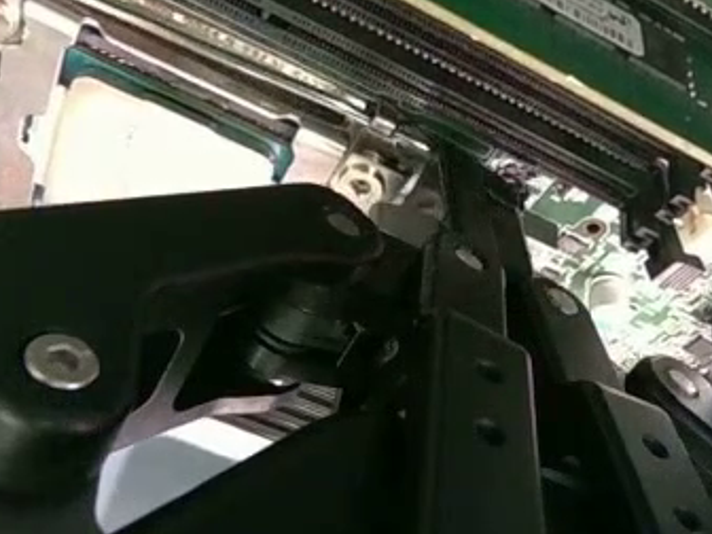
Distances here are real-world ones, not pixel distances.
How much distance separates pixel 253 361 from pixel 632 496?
0.158 ft

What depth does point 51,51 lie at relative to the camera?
143mm

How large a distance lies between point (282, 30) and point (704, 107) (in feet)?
0.22

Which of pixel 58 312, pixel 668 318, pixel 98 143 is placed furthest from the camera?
pixel 668 318

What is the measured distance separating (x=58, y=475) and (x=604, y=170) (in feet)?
0.34

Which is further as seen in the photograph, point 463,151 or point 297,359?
point 463,151

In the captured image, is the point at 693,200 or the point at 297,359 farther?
the point at 693,200

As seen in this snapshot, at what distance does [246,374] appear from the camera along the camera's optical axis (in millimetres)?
106

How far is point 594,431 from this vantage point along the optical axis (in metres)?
0.09

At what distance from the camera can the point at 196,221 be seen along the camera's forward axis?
97 millimetres

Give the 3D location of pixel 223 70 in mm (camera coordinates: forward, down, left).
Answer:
(146, -34, 23)

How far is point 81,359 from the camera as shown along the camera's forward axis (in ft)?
0.24

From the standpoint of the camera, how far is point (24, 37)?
142 mm

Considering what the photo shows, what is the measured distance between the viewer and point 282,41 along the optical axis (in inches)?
5.40

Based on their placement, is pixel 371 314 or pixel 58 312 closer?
pixel 58 312

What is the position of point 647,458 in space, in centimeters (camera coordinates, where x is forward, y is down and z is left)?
(8.8, 2.0, -3.1)

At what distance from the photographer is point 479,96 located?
14.0 centimetres

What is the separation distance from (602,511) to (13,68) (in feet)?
0.40

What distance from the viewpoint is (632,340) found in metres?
0.18

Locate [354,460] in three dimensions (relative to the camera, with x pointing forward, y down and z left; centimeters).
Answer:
(8.1, 1.9, 0.0)

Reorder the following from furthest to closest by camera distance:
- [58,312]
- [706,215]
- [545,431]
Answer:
[706,215] > [545,431] > [58,312]

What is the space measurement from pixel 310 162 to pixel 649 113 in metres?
0.07

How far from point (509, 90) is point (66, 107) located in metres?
0.08
